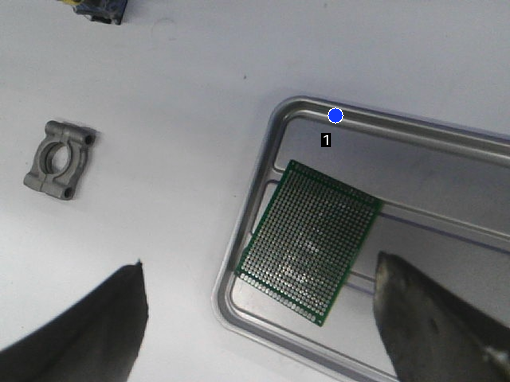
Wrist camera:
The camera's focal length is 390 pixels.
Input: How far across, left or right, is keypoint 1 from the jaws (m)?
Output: Seen from the wrist camera, keypoint 1 is offset from the fingertips by 0.045 m to the right.
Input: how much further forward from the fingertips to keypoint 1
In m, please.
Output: The remaining forward travel before the fingers are even with keypoint 1 is 0.125 m.
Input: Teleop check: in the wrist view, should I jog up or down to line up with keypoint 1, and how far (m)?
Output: According to the wrist camera, keypoint 1 sits relative to the claw's center line at 0.028 m up.
